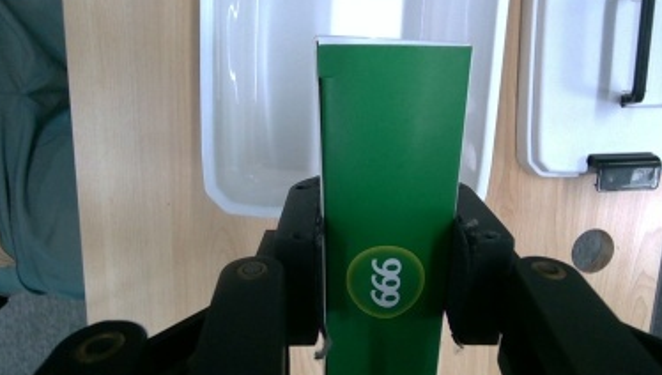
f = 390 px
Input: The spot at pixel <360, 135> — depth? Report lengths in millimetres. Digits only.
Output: 79
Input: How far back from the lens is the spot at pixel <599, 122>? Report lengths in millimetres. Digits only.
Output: 344
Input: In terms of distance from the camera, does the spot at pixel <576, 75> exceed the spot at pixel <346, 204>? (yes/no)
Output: Yes
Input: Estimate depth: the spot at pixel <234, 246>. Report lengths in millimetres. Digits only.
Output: 369
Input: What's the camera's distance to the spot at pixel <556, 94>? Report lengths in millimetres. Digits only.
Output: 337
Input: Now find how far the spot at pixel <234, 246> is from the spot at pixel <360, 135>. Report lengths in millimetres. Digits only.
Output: 313
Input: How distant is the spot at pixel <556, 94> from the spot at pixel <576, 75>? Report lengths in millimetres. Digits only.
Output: 24
